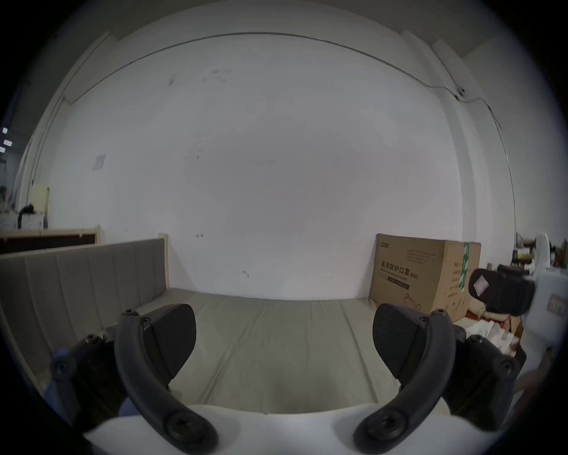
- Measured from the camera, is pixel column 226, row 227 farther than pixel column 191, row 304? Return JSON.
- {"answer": true}
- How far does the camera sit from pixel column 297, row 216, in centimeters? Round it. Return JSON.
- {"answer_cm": 109}
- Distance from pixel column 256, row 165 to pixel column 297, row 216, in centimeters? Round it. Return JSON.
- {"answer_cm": 44}
